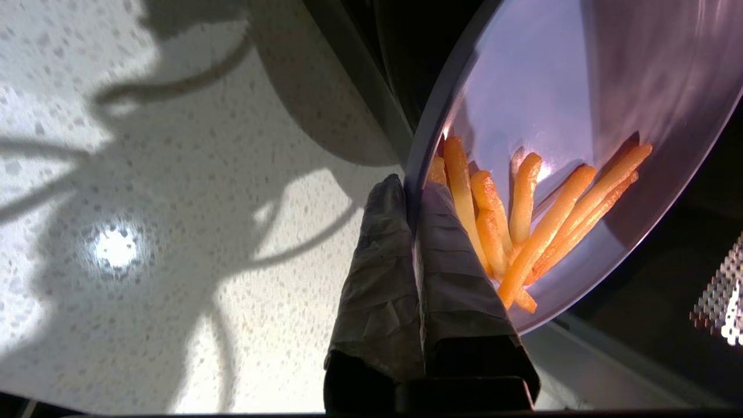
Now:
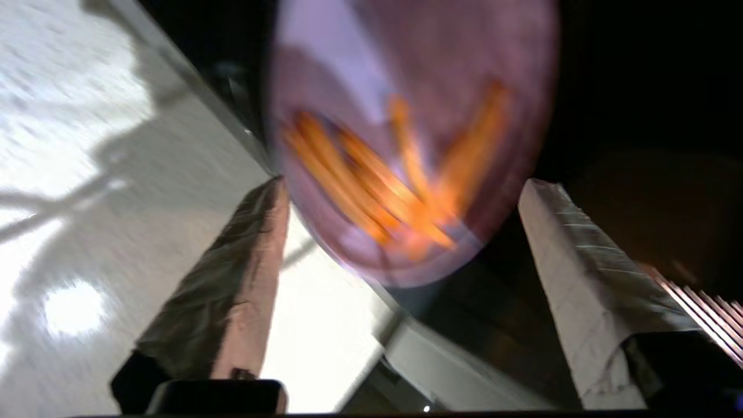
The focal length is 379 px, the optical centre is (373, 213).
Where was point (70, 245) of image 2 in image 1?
[172, 172]
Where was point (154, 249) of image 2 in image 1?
[248, 183]
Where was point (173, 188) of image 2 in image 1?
[269, 118]
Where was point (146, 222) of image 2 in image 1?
[242, 153]
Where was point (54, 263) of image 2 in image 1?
[157, 189]
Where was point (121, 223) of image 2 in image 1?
[218, 152]
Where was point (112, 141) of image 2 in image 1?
[216, 60]
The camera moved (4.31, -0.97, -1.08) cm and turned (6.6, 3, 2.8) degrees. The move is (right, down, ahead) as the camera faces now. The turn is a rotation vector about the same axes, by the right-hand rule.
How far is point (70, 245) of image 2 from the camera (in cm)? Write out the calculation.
Match in image 1: (172, 172)
Lens distortion: small
Corrected for the turn = (172, 172) rotated by (-6.6, -3, -2.8) degrees = (146, 226)
Shift in x = 146 - 70 = 76 px
Pixels from centre = 146 - 373 = -227 px
Depth = (focal length * move right - pixels from centre * move ahead) / shift = (379 * 4.31 - (-227) * (-1.08)) / 76 = (1633.49 - 245.16) / 76 = 1388.33 / 76 = 18.3 cm
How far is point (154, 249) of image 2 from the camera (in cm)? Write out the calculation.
Match in image 1: (248, 183)
Lens distortion: small
Corrected for the turn = (248, 183) rotated by (-6.6, -3, -2.8) degrees = (226, 233)
Shift in x = 226 - 154 = 72 px
Pixels from centre = 226 - 373 = -147 px
Depth = (focal length * move right - pixels from centre * move ahead) / shift = (379 * 4.31 - (-147) * (-1.08)) / 72 = (1633.49 - 158.76) / 72 = 1474.73 / 72 = 20.5 cm
